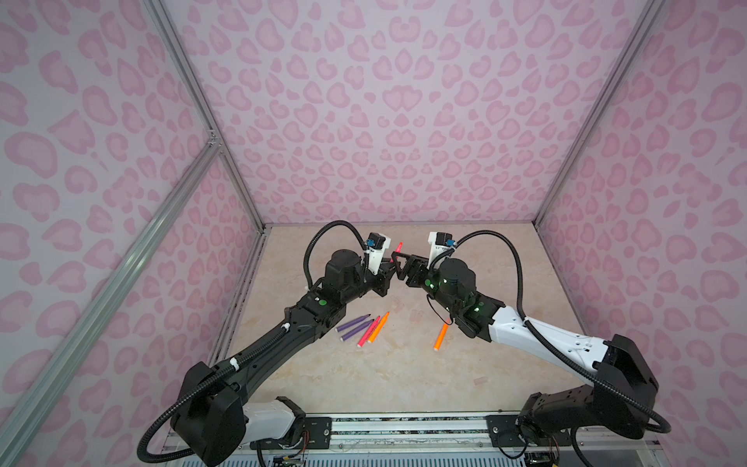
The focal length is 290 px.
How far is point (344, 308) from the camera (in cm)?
60.0
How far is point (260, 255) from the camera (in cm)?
115.5
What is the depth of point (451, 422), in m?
0.770
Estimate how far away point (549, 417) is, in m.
0.598
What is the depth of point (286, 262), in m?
1.120
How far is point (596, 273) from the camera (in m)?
0.961
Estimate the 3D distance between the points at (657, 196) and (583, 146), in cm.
30.4
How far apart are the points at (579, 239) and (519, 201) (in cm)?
26.3
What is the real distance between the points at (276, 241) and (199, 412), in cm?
81.9
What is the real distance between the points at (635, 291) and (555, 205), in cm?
45.4
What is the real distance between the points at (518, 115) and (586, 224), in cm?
44.0
